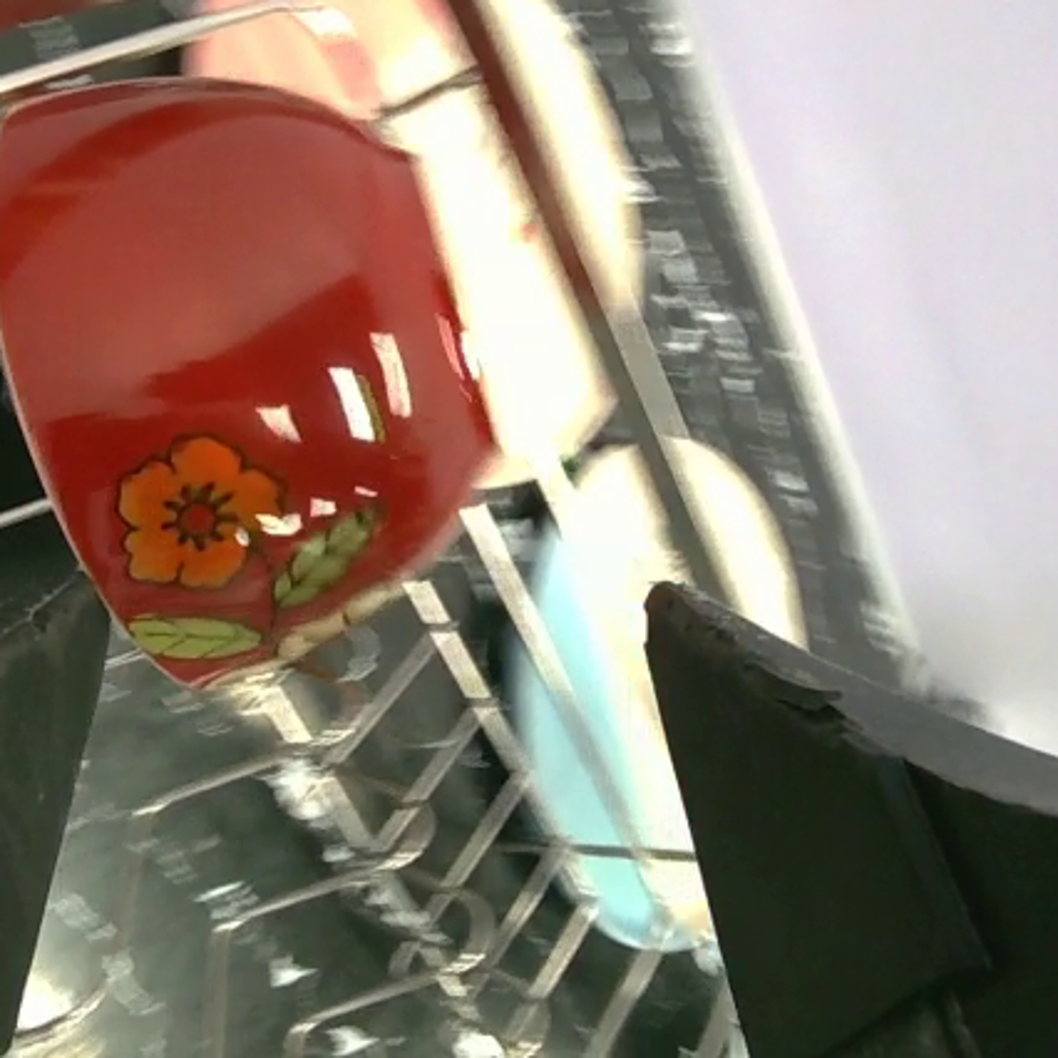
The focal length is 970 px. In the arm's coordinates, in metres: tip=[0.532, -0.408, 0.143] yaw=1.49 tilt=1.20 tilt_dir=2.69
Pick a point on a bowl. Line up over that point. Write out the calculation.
Bowl: pixel (229, 339)
Where the gripper would land: (43, 615)
Error right in the picture ≈ -0.038 m, after correcting for the viewing angle (in raw pixels, the point is right of the landing spot)
Error up in the picture ≈ 0.030 m
Picture right, in the arm's axes = (cos(yaw), sin(yaw)) = (cos(1.49), sin(1.49)) = (0.081, 0.997)
Picture up, in the arm's axes = (-sin(yaw), cos(yaw)) = (-0.997, 0.081)
Move = error right * picture right + error up * picture up = -0.038 * (0.081, 0.997) + 0.030 * (-0.997, 0.081) = (-0.033, -0.035) m
New position = tip + move = (0.532, -0.408) + (-0.033, -0.035) = (0.499, -0.443) m
Distance to move = sqrt((-0.033)^2 + (-0.035)^2) = 0.048 m
Lined up already (within 0.02 m)? 0.048 >= 0.02, so no
